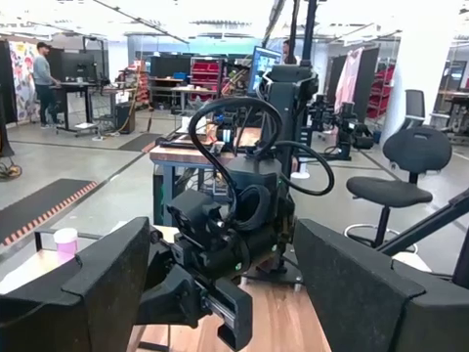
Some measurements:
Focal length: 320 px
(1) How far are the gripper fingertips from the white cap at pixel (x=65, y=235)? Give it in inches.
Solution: 13.2
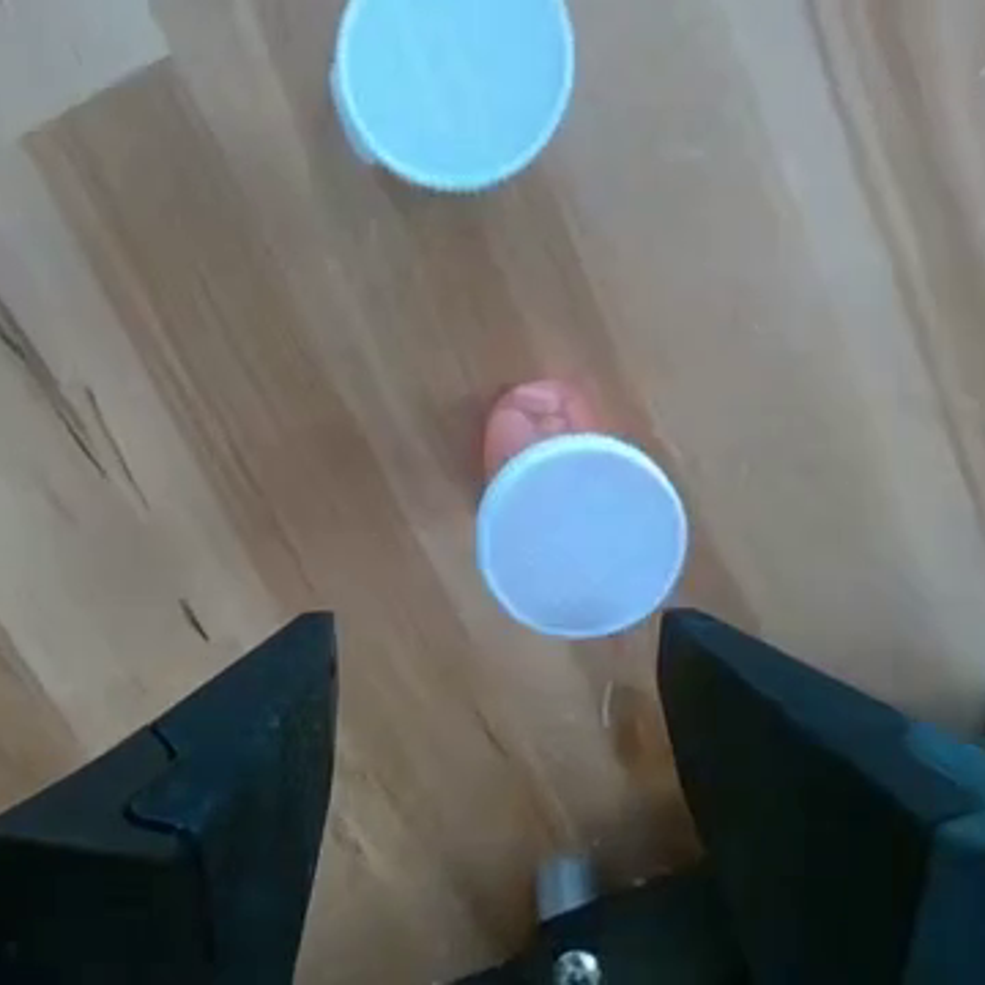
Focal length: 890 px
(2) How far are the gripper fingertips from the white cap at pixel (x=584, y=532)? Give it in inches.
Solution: 0.7
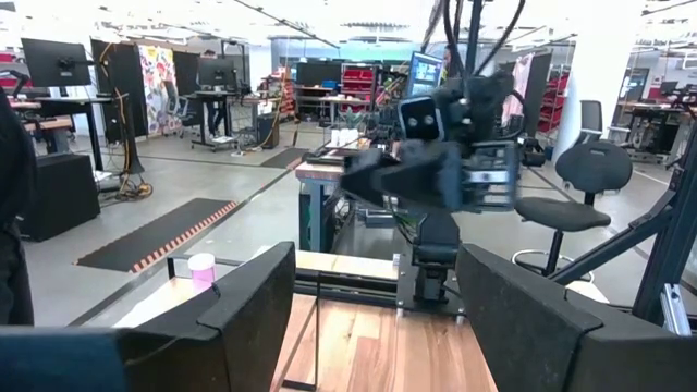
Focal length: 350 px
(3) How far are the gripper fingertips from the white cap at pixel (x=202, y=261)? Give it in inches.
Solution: 13.2
